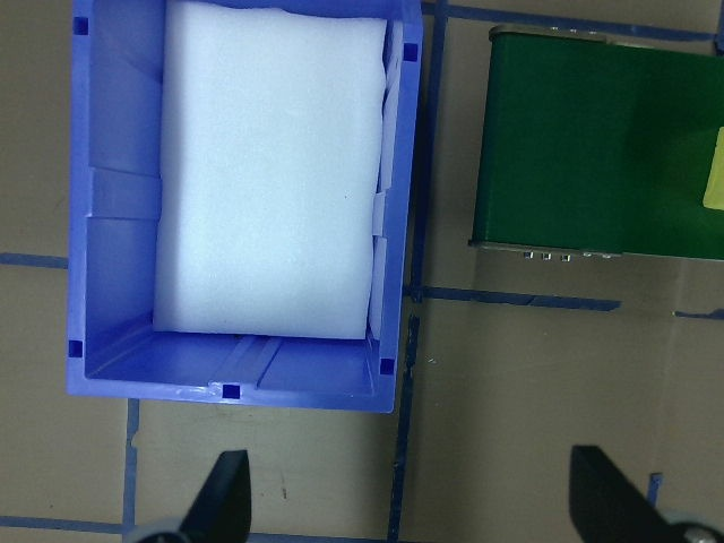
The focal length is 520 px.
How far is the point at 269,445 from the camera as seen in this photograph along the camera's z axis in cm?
46.9

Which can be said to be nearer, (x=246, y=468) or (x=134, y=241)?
(x=246, y=468)

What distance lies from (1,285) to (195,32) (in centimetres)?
27.1

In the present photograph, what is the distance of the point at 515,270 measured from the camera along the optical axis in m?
0.458

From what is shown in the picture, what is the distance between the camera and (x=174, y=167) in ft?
1.344

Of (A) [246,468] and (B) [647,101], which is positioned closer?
(A) [246,468]

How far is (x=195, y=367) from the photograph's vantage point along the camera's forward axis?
358mm

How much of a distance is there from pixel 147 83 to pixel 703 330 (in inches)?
19.94

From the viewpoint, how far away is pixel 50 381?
45.8cm

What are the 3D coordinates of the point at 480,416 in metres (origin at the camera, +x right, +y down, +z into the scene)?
(0.102, 0.130, 0.471)

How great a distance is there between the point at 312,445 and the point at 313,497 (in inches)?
1.94

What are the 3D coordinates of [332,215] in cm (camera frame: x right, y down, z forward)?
(-2.7, -4.5, 41.8)

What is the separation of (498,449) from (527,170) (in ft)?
0.831

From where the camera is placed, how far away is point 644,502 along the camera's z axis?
0.114 metres

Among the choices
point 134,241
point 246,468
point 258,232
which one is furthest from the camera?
point 258,232

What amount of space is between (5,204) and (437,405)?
410 mm

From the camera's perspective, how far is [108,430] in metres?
0.464

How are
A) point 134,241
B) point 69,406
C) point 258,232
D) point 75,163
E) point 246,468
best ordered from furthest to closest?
1. point 69,406
2. point 258,232
3. point 134,241
4. point 75,163
5. point 246,468

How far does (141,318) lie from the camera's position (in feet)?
1.304

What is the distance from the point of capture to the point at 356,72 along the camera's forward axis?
0.408 m

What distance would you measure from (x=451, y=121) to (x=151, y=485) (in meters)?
0.417

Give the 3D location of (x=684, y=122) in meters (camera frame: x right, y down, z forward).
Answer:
(0.232, -0.109, 0.380)
